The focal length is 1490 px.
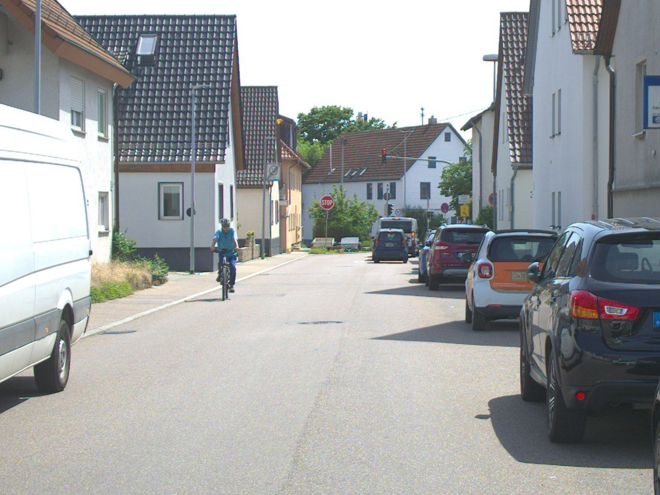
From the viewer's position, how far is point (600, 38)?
3538 centimetres

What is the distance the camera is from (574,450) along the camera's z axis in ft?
34.0

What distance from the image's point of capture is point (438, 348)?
18.9 meters

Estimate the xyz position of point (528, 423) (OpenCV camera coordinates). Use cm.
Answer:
(157, 138, 1178)

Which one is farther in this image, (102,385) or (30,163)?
(102,385)

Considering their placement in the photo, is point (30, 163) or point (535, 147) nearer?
point (30, 163)

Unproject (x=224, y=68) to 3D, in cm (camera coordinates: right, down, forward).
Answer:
(-394, -664, 5587)

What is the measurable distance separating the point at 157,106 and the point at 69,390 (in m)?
41.4

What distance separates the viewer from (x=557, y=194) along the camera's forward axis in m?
44.0

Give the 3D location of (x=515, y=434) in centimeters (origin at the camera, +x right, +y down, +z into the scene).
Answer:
(135, 135, 1086)

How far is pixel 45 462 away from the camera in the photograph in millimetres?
9921

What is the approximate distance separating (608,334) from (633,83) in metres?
20.7

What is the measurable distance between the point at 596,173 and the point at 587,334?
26343 mm

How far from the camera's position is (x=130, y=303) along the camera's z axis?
30048mm

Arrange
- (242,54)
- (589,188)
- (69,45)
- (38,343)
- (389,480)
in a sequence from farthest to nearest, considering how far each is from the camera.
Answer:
(242,54), (589,188), (69,45), (38,343), (389,480)

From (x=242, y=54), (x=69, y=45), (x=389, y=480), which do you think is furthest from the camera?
(x=242, y=54)

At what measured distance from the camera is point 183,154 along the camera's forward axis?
176ft

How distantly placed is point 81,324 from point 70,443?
4.04 meters

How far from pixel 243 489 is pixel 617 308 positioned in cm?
292

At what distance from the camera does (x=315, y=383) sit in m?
14.8

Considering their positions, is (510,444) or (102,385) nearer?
(510,444)

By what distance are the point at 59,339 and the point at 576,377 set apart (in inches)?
212

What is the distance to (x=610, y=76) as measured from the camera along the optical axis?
3565 cm
